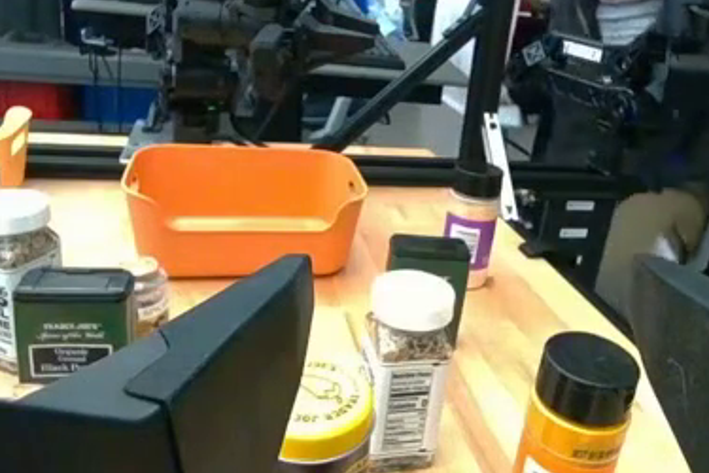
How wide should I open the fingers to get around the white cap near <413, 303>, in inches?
around 1.7 inches
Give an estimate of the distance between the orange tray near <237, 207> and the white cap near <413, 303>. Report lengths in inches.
around 14.9 inches
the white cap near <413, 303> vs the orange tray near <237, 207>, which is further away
the orange tray
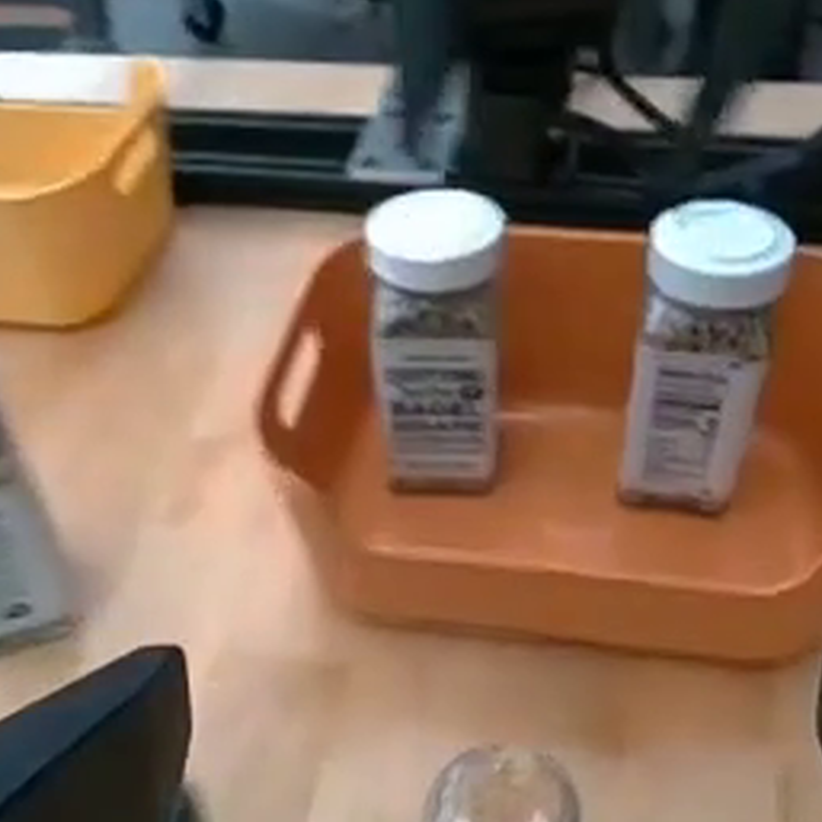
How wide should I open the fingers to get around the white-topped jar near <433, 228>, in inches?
around 1.7 inches
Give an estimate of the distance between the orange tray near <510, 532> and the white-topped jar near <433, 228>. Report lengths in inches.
around 4.6 inches
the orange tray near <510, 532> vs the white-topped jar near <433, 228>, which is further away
the orange tray
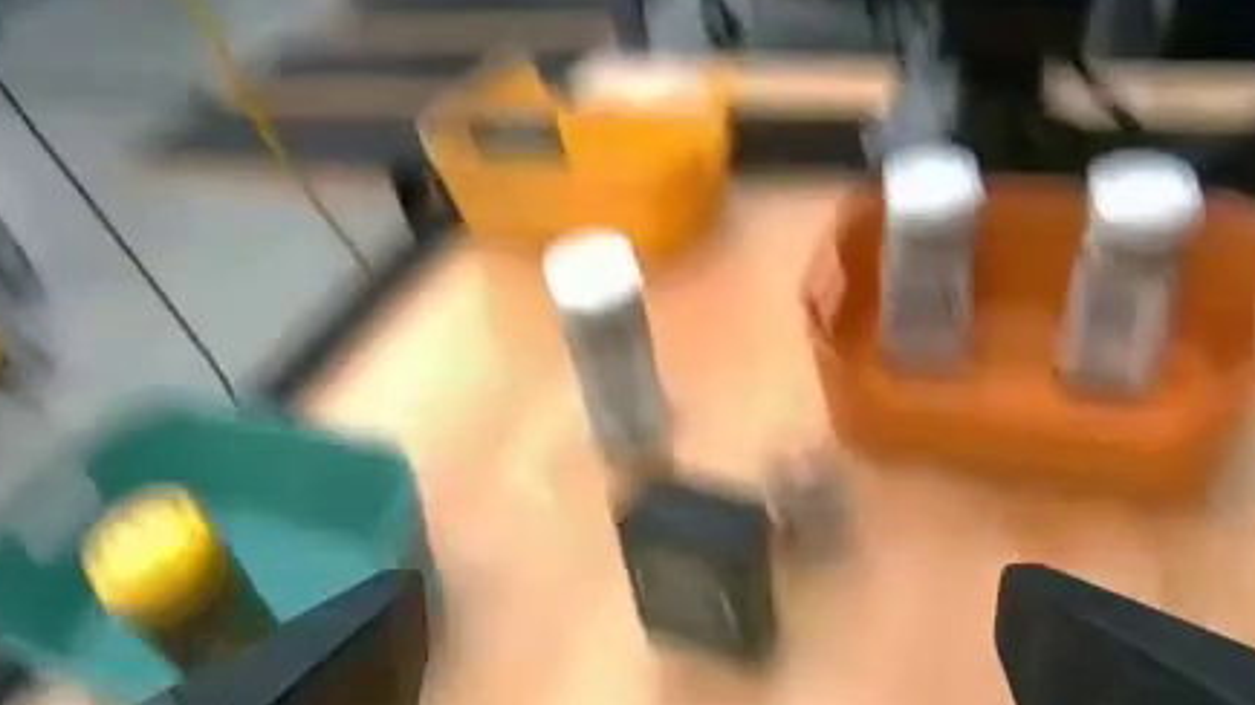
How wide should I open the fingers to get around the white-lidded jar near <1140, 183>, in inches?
around 1.6 inches
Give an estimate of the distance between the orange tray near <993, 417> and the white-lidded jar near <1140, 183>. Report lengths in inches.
around 5.0 inches
